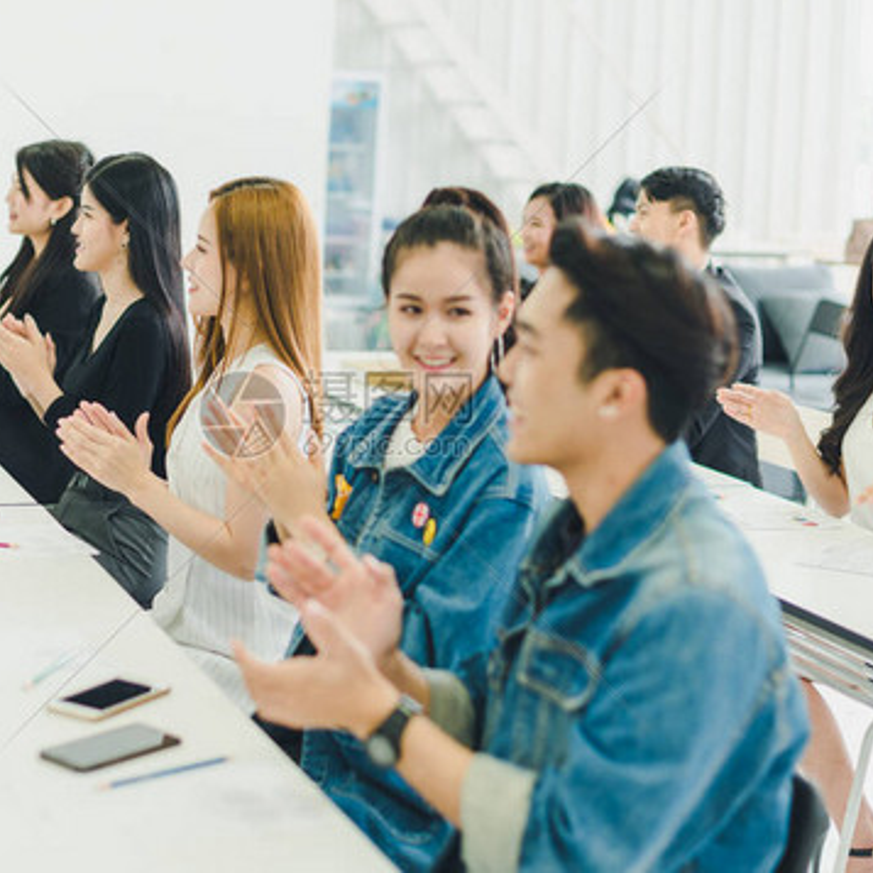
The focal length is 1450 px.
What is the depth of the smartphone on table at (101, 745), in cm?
146.0
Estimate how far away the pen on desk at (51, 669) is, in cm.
170.6
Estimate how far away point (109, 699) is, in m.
1.593
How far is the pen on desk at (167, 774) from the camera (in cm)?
142.4
